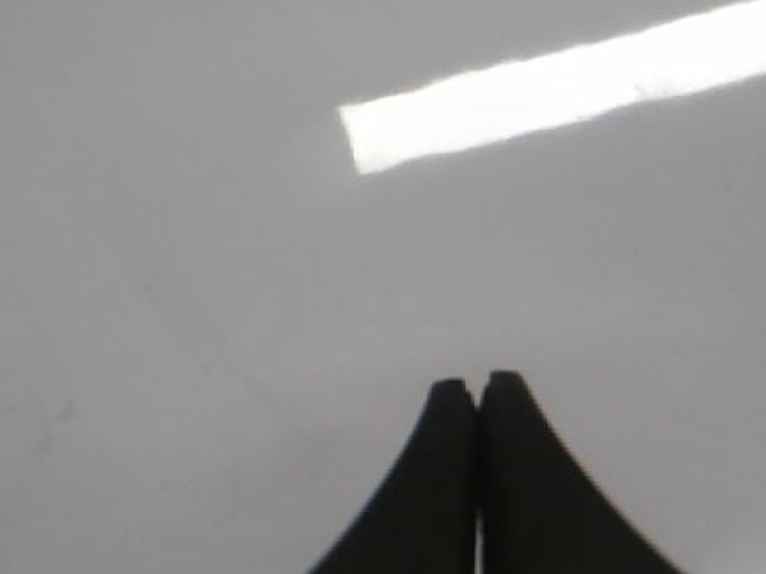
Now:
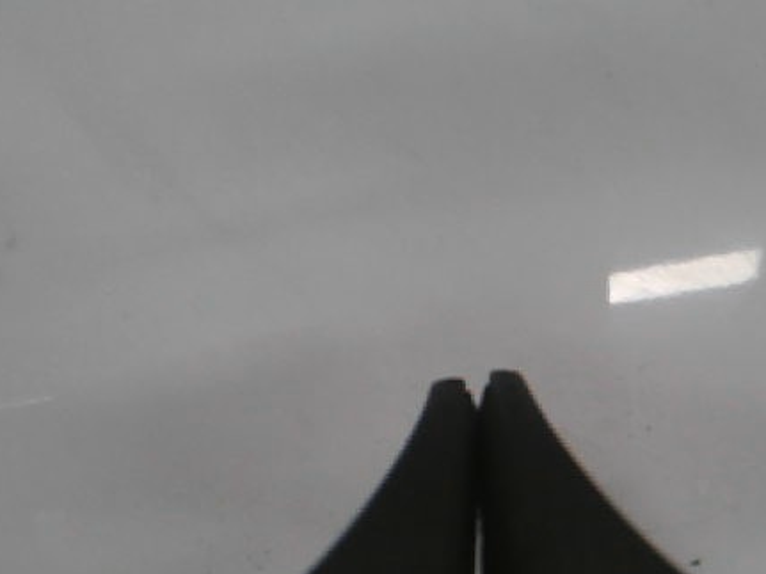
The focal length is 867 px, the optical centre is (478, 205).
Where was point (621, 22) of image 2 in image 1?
[649, 207]
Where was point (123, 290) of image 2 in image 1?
[166, 461]
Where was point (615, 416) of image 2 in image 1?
out of view
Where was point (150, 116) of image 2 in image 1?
[214, 292]
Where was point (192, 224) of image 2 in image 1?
[240, 395]
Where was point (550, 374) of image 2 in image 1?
hidden
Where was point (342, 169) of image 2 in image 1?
[385, 342]
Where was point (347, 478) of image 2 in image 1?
out of view
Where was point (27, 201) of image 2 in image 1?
[91, 372]
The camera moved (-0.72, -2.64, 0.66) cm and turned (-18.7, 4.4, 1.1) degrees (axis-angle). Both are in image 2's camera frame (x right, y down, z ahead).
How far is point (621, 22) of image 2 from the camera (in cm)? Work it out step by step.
Match in image 1: (649, 207)
Lens distortion: small
Without the rotation = (649, 207) rotated by (18.7, -4.4, -1.1) degrees = (585, -87)
Disparity in y = -87 − 22 = -109 px
Pixels from centre = -87 − 205 = -292 px
Depth = (focal length × move down − pixels from centre × move ahead) ÷ disparity = (867 × (-2.64) − (-292) × 0.66) ÷ (-109) = (-2288.88 − (-192.72)) ÷ (-109) = -2096.16 ÷ (-109) = 19.2 cm
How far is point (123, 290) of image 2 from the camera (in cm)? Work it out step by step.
Match in image 1: (166, 461)
Lens distortion: small
Without the rotation = (166, 461) rotated by (18.7, -4.4, -1.1) degrees = (105, 180)
Disparity in y = 180 − 290 = -110 px
Pixels from centre = 180 − 205 = -25 px
Depth = (focal length × move down − pixels from centre × move ahead) ÷ disparity = (867 × (-2.64) − (-25) × 0.66) ÷ (-110) = (-2288.88 − (-16.5)) ÷ (-110) = -2272.38 ÷ (-110) = 20.7 cm
